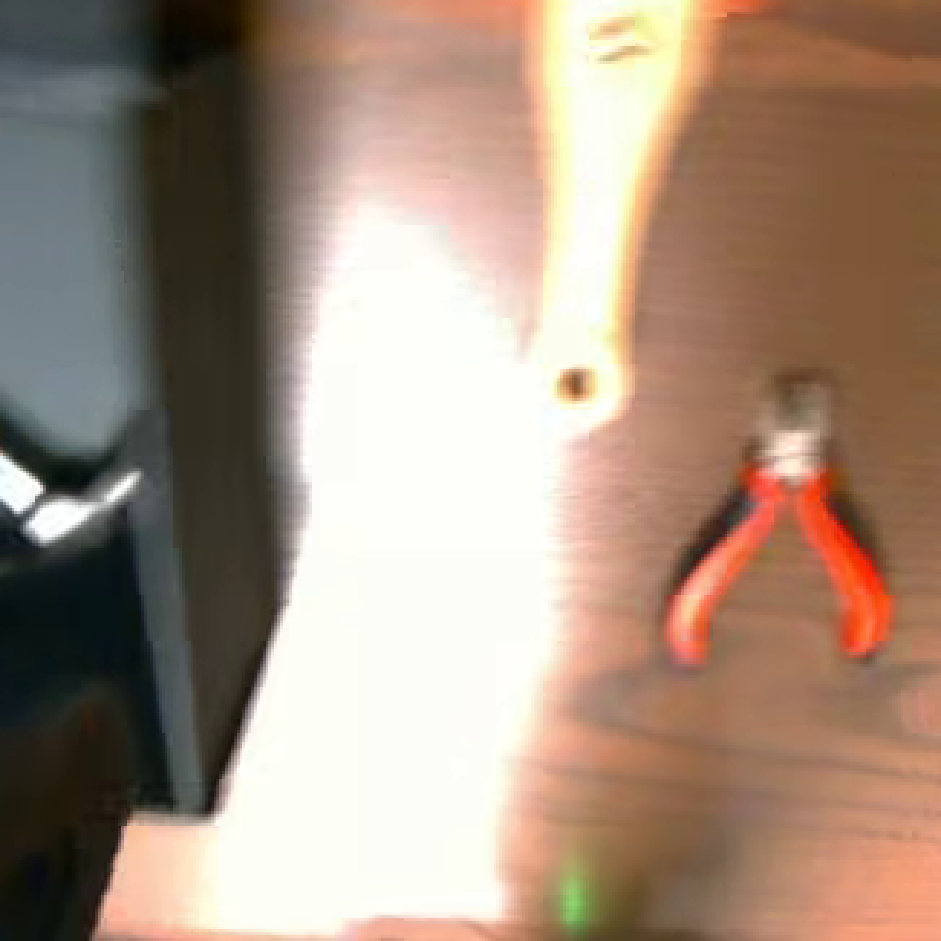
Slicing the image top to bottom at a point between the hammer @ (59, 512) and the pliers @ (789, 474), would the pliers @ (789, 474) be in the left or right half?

right

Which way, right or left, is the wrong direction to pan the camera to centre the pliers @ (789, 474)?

left

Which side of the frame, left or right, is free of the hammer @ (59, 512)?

right

